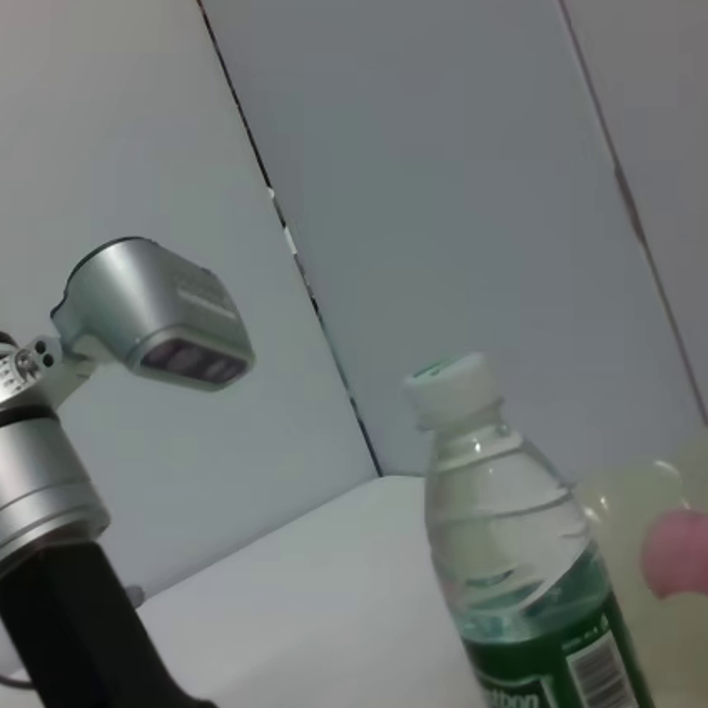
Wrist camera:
Q: depth of the bottle cap
Round it.
A: 36 centimeters
Q: From this photo, how wide is the bottle cap? Round it.
A: 3 centimeters
